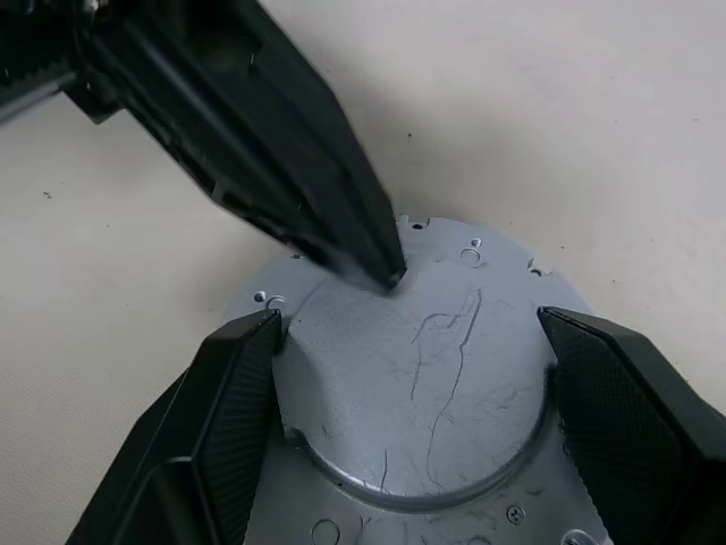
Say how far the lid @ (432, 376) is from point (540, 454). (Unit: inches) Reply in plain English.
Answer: A straight line from the lid @ (432, 376) to point (540, 454) would be 1 in long.
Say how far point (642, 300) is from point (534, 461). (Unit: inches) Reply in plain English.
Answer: A straight line from point (642, 300) to point (534, 461) would be 3 in long.
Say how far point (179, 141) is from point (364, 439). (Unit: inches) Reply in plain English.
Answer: A straight line from point (179, 141) to point (364, 439) would be 3 in long.
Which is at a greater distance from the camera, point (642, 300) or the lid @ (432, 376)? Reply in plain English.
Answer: In terms of distance to the camera, between point (642, 300) and the lid @ (432, 376) the larger belongs to point (642, 300).
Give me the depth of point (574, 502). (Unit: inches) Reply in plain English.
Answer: From the lens, point (574, 502) is about 3 in away.
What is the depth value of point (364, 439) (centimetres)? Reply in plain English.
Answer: Point (364, 439) appears at a camera distance of 8 cm.
